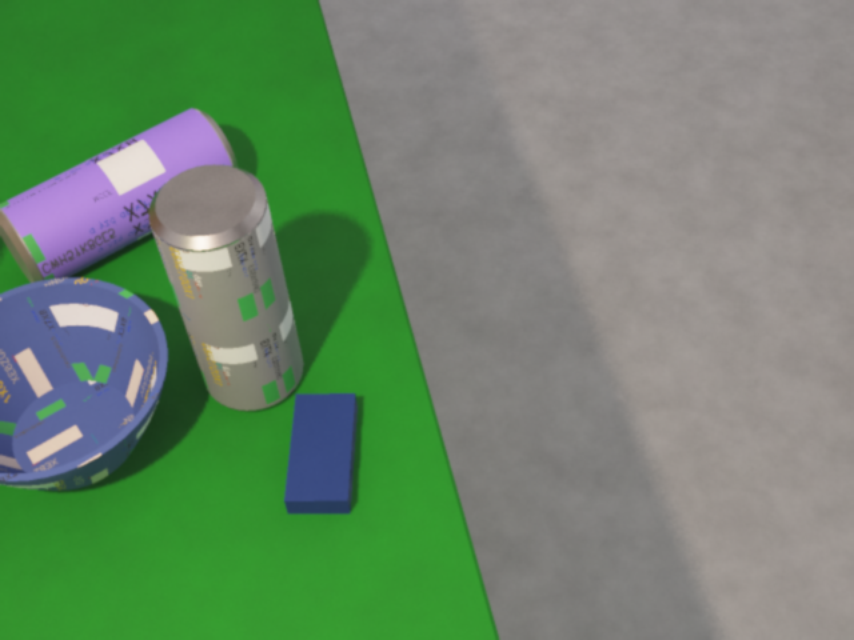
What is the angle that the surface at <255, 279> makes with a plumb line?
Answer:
0 deg
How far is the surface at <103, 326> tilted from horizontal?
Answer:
64 deg
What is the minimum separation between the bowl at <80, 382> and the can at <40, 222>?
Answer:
3.6 centimetres
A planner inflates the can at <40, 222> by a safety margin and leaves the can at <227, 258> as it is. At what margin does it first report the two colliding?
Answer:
8.7 centimetres
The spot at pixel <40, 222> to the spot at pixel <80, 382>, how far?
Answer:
9.1 centimetres
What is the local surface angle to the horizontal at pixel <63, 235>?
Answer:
56 deg
